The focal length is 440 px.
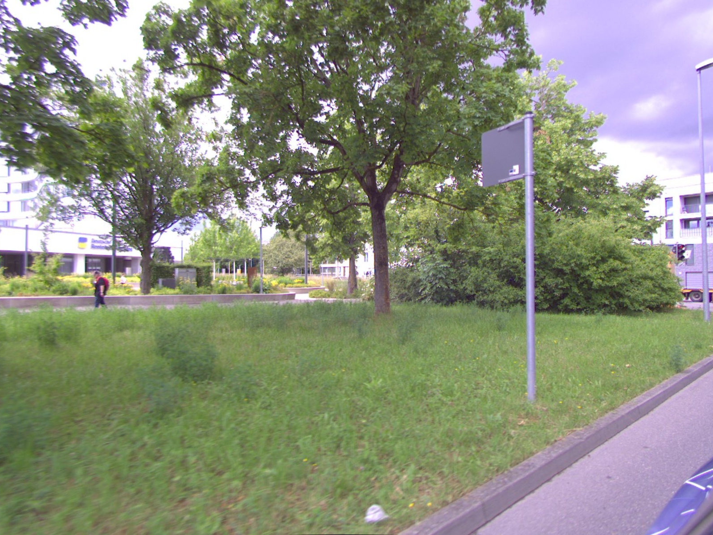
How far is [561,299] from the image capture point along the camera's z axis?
661 inches

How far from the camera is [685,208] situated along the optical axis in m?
57.3

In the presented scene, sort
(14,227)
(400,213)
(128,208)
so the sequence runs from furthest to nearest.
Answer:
(14,227)
(400,213)
(128,208)

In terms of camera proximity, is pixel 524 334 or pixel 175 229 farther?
pixel 175 229

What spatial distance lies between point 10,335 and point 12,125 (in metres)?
5.43

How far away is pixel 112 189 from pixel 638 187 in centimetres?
2559

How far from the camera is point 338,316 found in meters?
10.9

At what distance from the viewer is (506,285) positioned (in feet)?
55.3

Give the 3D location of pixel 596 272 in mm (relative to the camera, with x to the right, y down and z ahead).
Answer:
(8122, 170, 15212)

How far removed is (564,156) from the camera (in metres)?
20.7

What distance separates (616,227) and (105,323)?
19.1 meters

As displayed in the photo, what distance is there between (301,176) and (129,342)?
6.49 m

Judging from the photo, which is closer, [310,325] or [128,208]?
[310,325]

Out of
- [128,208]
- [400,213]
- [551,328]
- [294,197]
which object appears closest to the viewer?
[551,328]

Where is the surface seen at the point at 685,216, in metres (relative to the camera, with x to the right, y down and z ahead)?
(41.86, -6.19, 57.40)

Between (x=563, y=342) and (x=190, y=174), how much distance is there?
33.7 ft

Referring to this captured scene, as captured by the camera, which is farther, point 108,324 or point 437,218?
point 437,218

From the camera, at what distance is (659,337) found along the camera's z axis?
28.5 ft

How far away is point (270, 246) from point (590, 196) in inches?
1628

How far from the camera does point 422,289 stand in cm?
1995

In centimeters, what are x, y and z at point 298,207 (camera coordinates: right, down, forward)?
(-192, -190, 1458)

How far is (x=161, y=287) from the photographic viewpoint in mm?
22457

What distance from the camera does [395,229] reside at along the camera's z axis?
21.7 meters
